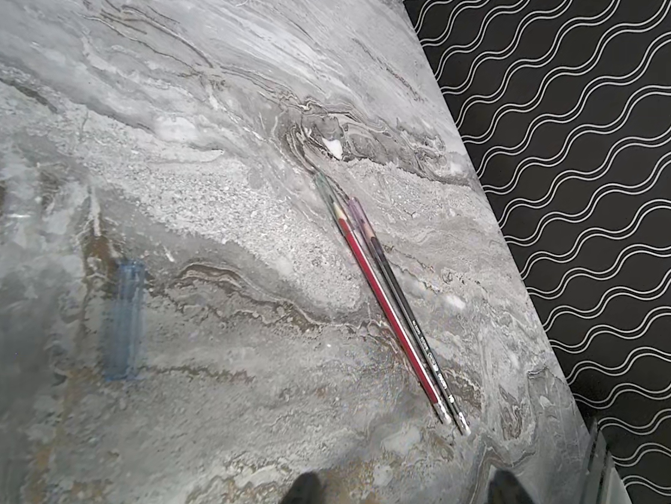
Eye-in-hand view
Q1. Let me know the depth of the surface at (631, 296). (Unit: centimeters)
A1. I'd say 46.4 centimetres.

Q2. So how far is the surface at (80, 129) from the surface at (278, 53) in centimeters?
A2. My estimate is 17.5 centimetres.

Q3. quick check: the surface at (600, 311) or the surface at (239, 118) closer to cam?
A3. The surface at (239, 118) is nearer.

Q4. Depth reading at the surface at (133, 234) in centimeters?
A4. I'd estimate 20.6 centimetres.

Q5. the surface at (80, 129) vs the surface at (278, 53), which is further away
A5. The surface at (278, 53) is farther.

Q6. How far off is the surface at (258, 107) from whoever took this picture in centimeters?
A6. 29.7 centimetres from the camera.

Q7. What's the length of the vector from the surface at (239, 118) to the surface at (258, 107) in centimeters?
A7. It's about 2.2 centimetres.

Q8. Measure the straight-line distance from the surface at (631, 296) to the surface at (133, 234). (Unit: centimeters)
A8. 54.6 centimetres or so.

